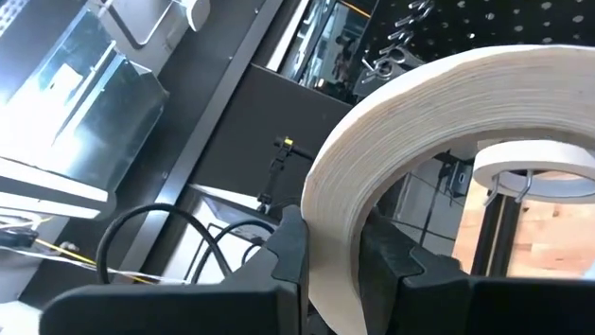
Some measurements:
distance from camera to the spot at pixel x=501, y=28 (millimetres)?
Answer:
249 mm
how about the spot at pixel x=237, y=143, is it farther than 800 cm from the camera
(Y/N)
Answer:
N
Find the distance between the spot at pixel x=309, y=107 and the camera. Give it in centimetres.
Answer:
350.8 cm
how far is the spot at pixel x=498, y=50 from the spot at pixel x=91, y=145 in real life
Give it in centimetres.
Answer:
281.6 cm
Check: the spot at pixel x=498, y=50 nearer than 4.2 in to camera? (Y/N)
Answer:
Y
